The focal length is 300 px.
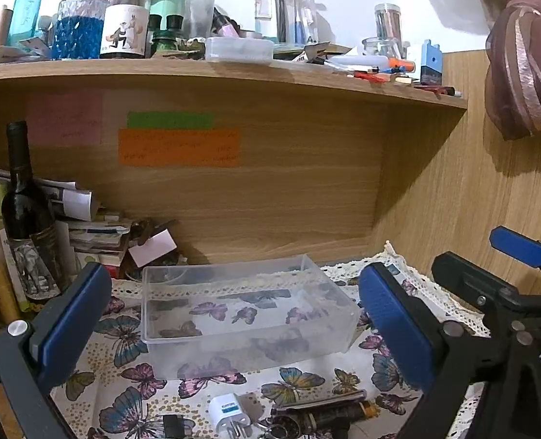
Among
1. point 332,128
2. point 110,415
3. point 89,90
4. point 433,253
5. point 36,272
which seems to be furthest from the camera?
point 332,128

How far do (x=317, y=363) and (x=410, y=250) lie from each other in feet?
0.995

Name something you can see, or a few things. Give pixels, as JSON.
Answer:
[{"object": "clear rectangular plastic bin", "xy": [245, 318]}]

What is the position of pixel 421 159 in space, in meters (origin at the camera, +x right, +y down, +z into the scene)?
(0.283, -0.101, 0.495)

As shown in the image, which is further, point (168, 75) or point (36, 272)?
point (36, 272)

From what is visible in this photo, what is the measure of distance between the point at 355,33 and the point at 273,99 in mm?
244

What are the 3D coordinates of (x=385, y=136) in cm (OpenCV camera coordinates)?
(24.8, -16.8, 58.3)

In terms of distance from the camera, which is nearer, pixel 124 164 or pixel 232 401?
pixel 232 401

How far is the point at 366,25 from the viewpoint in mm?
509

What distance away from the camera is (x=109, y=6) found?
217 millimetres

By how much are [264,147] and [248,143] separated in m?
0.031

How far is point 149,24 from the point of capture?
0.928 feet

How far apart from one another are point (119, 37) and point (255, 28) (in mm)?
251

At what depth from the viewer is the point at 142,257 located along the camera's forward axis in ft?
1.407

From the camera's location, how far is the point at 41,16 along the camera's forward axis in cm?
27.0

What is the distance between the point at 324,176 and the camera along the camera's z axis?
1.882ft

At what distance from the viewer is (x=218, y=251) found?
554 mm

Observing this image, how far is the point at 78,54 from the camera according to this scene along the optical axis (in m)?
0.221
